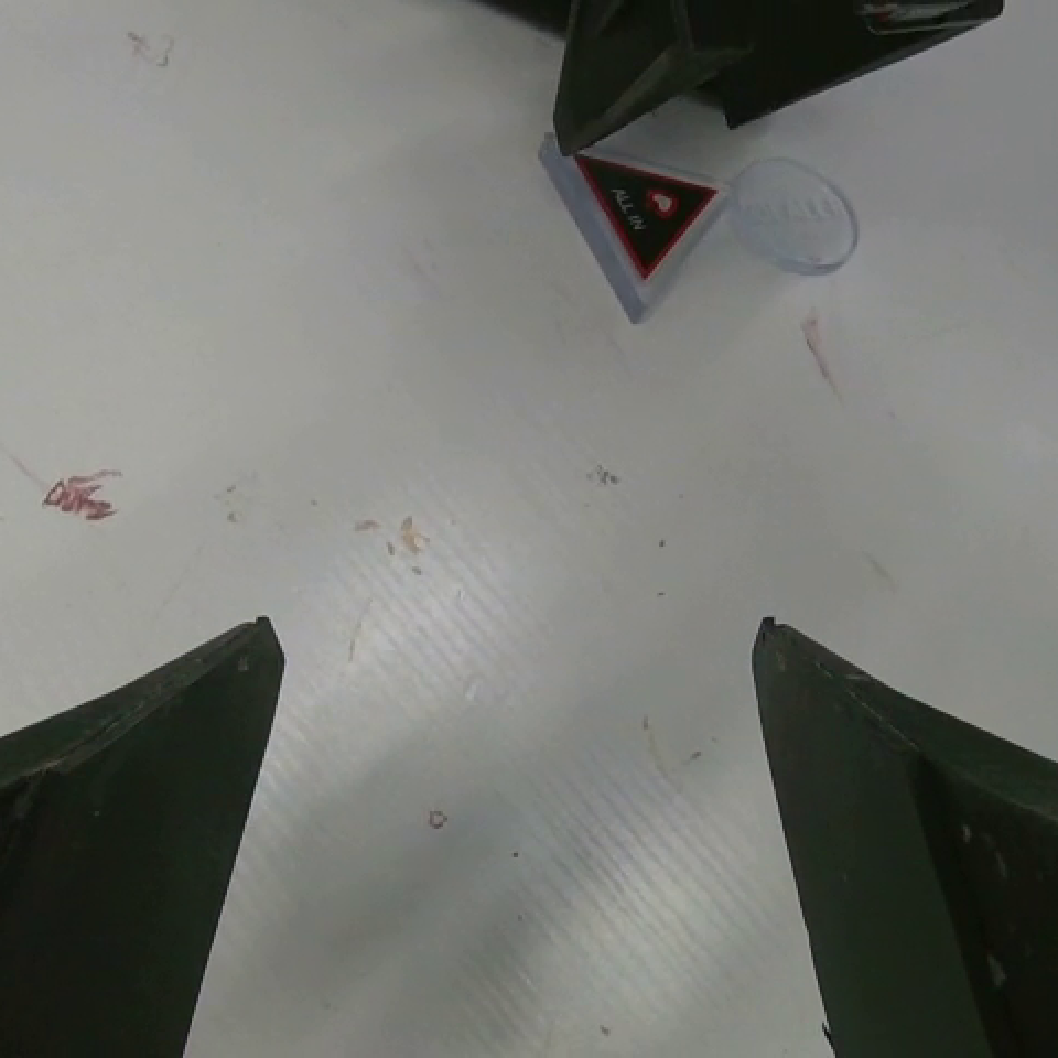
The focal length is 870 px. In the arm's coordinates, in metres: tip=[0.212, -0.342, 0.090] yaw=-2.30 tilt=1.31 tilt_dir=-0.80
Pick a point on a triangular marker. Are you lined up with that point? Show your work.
Triangular marker: at (640, 210)
Where the gripper would land if lowered vertically: (440, 733)
Gap right in the picture ≈ 0.054 m
Gap up in the picture ≈ 0.171 m
Picture right, in the arm's axes = (cos(yaw), sin(yaw)) = (cos(-2.30), sin(-2.30)) = (-0.666, -0.746)
Picture up, in the arm's axes = (-sin(yaw), cos(yaw)) = (0.746, -0.666)
Move = gap right × picture right + gap up × picture up = 0.054 × (-0.666, -0.746) + 0.171 × (0.746, -0.666) = (0.092, -0.154) m
Goal = tip + move = (0.212, -0.342) + (0.092, -0.154) = (0.304, -0.496) m
Length of the move = √(0.092² + (-0.154)²) = 0.179 m
Lined up (within 0.02 m)? 0.179 ≥ 0.02, so no
